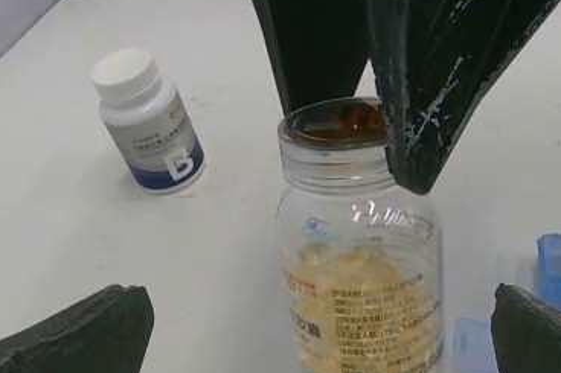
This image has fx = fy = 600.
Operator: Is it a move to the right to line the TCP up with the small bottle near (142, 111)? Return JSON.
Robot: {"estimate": false}
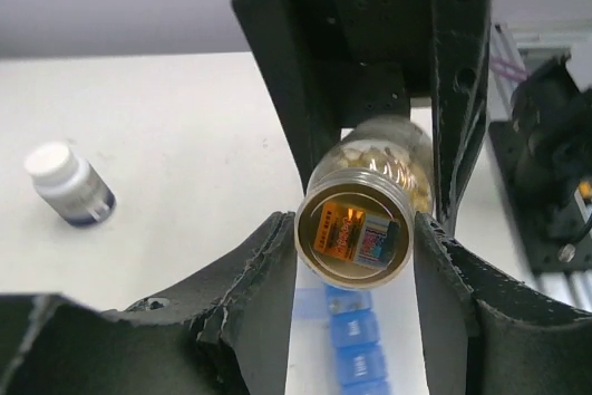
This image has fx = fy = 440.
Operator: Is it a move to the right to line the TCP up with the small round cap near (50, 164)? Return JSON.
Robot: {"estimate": false}
